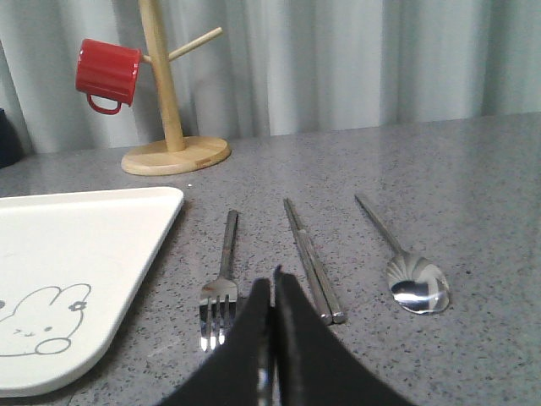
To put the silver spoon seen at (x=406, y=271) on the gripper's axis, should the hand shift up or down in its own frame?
down
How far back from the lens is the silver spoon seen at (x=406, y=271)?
approx. 282 mm
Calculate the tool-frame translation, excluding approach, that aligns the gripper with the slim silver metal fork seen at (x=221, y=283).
left 34 mm; down 82 mm
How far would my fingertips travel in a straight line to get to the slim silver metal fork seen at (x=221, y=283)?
approx. 165 mm
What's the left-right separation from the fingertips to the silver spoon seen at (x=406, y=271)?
right 89 mm
